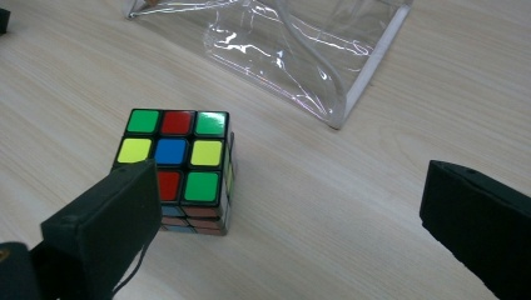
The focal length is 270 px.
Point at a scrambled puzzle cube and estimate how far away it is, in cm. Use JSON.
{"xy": [183, 138], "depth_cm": 14.4}
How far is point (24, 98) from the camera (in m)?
0.224
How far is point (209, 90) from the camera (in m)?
0.235
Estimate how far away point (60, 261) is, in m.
0.054
